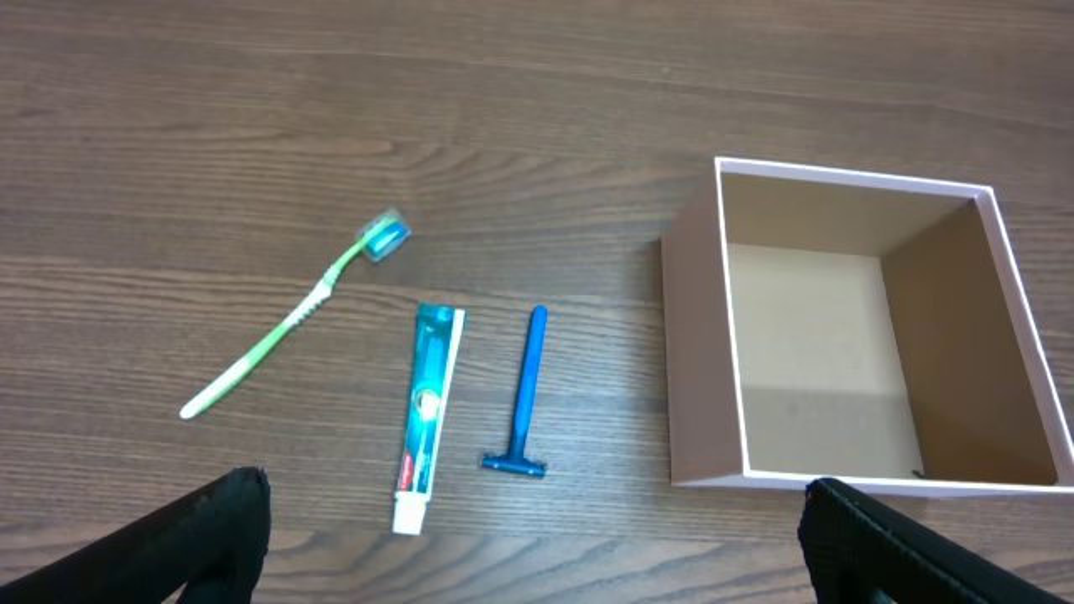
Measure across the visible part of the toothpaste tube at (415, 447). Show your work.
Real span: about 14.4 cm
Opposite edges: (399, 533), (442, 307)
Span in pixels = sqrt((442 - 399)^2 + (533 - 307)^2) = 230 px
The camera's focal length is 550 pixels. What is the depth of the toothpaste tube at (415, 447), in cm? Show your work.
Depth = focal length * real span / span in pixels = 550 * 14.4 / 230 = 34.4 cm
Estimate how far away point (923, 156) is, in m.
0.485
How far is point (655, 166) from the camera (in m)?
0.448
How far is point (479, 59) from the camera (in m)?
0.468
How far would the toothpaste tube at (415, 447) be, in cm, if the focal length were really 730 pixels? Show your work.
Depth = focal length * real span / span in pixels = 730 * 14.4 / 230 = 45.7 cm
